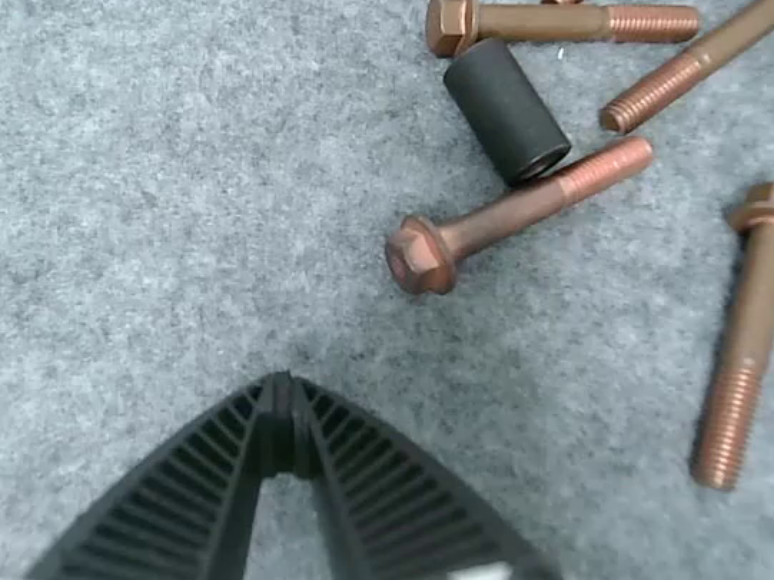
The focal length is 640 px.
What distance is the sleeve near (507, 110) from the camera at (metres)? 0.159 m.
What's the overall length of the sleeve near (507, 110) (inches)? Around 1.4 in long.
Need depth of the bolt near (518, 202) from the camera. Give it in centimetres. 15.8 cm, roughly.
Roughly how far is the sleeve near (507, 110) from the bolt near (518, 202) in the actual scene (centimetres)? Approximately 2.3 cm.
